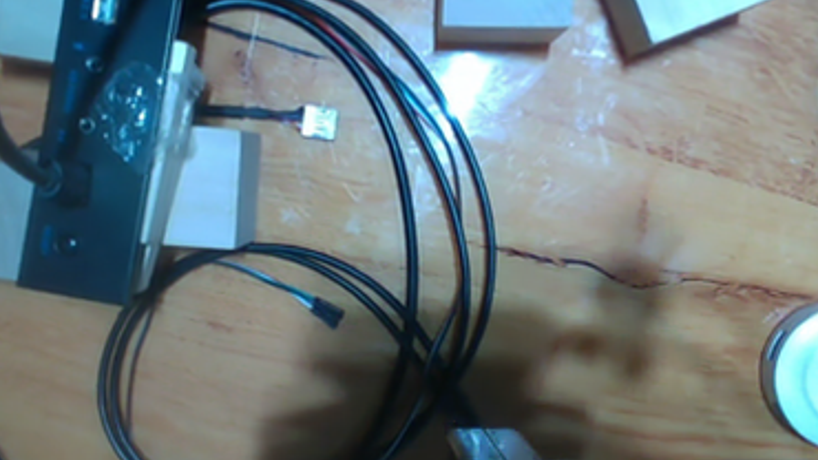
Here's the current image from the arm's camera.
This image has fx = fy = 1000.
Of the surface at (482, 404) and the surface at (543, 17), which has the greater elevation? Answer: the surface at (543, 17)
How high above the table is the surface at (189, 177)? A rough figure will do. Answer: 50 millimeters
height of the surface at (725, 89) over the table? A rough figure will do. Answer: 0 millimeters
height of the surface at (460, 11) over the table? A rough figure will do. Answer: 52 millimeters
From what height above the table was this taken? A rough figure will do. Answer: 437 millimeters
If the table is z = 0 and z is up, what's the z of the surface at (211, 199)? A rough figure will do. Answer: 50 millimeters
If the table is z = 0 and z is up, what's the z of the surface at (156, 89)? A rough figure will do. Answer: 82 millimeters
